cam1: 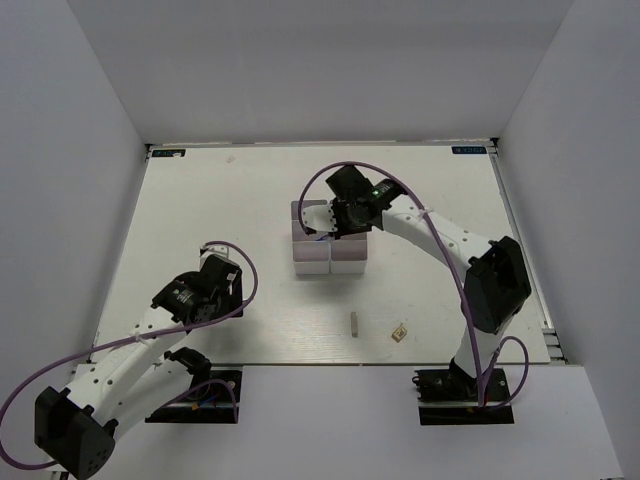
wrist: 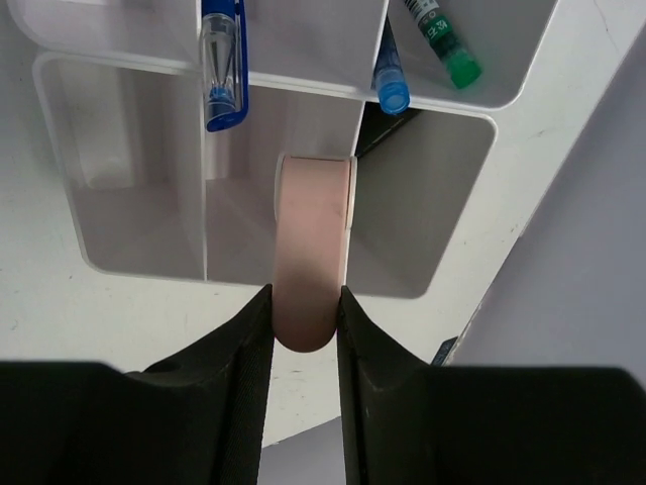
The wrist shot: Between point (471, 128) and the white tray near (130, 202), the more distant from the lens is the white tray near (130, 202).
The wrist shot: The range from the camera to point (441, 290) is 49.1 centimetres.
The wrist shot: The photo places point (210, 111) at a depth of 11.3 centimetres.
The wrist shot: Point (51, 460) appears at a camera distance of 3.1 centimetres.
